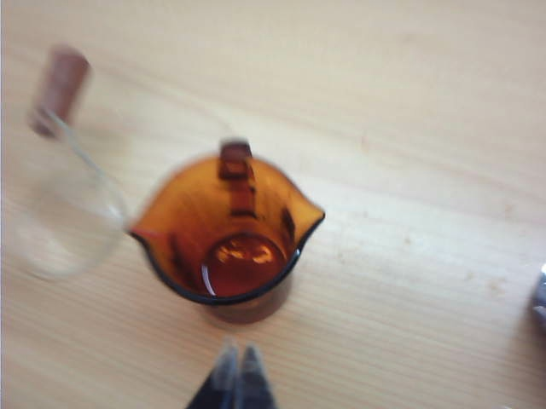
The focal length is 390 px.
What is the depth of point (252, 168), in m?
0.152
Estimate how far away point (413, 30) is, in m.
0.262
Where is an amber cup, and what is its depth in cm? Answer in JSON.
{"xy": [224, 232], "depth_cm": 19.9}
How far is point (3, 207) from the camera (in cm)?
21.7
